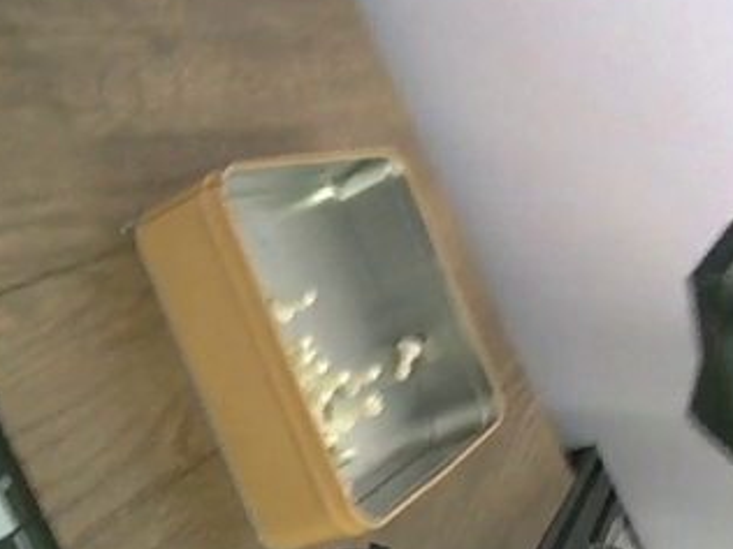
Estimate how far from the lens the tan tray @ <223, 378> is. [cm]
43.3
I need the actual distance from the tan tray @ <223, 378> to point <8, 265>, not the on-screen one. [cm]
10.6
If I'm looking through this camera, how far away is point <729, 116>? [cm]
67.3
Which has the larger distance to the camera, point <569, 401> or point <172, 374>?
point <569, 401>
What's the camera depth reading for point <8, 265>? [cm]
38.6
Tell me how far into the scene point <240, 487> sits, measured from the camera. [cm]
44.0
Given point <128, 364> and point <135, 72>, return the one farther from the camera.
point <135, 72>
